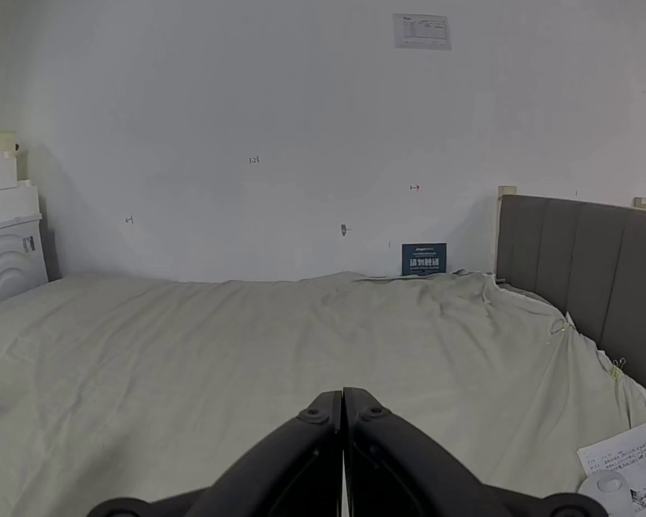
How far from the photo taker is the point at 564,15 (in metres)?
0.84

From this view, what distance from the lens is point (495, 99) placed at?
100.9 centimetres

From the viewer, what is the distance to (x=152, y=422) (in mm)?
421

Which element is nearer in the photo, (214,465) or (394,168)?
(214,465)

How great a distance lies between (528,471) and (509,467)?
1.04 inches

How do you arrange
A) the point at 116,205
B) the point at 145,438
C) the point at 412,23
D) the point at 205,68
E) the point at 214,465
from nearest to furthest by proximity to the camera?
the point at 214,465, the point at 145,438, the point at 412,23, the point at 205,68, the point at 116,205

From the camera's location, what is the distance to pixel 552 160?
3.366 feet

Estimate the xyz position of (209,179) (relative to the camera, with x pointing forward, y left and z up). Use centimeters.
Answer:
(121.1, 46.2, 31.6)

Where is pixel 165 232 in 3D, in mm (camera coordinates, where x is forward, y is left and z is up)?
(1281, 689, 113)

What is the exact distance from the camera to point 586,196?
40.66 inches

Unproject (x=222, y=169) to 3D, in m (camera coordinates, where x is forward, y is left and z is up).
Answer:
(1.196, 0.404, 0.351)

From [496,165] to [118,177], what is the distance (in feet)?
5.37

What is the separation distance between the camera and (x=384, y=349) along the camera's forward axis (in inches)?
24.40

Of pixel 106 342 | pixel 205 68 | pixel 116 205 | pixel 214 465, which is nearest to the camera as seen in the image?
pixel 214 465

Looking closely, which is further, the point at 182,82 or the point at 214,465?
the point at 182,82

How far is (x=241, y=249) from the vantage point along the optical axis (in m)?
1.26

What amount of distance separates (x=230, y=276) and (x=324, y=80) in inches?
34.02

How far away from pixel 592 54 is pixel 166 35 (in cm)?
194.2

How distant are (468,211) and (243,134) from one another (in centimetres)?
92.6

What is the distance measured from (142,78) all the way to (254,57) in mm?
554

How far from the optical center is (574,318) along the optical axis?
54.4 cm

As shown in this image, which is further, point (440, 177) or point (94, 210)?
point (94, 210)

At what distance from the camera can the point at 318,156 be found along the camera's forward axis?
3.758 feet
